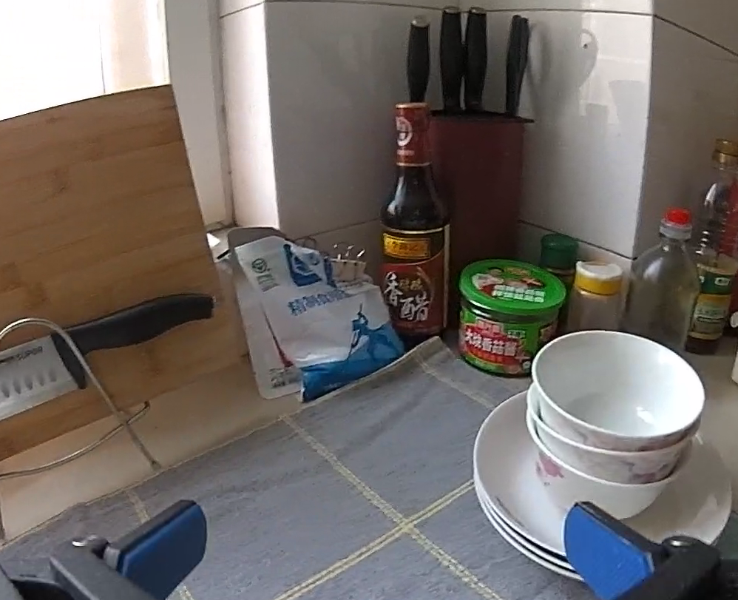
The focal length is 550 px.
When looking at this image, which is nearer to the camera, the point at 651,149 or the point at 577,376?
the point at 577,376

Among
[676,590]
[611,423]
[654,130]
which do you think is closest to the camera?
[676,590]

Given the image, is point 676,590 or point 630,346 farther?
point 630,346

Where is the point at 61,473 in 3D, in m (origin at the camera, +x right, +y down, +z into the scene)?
(-0.254, 0.133, 0.389)

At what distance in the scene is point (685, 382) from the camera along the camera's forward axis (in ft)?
0.952

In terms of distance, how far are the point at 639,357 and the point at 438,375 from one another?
0.219 metres

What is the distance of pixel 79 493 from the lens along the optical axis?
369mm

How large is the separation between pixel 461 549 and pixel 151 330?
0.266 metres

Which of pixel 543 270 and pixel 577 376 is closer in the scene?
pixel 577 376

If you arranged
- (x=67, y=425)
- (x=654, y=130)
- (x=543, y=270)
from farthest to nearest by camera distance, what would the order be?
1. (x=543, y=270)
2. (x=654, y=130)
3. (x=67, y=425)

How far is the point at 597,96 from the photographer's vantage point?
1.600 ft

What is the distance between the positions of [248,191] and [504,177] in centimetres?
26.7

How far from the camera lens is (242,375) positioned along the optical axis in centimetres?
52.6

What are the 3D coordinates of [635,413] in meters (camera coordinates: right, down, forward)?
(0.168, 0.068, 0.316)

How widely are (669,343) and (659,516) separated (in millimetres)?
203

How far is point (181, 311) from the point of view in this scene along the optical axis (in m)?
0.402

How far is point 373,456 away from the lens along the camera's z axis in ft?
1.330

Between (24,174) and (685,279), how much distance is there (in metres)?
0.543

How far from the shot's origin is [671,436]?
25.1cm

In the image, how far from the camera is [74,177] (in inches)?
14.81

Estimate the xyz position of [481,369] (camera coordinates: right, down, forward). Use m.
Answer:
(0.105, 0.064, 0.512)

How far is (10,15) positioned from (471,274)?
0.562 meters

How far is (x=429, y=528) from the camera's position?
336mm
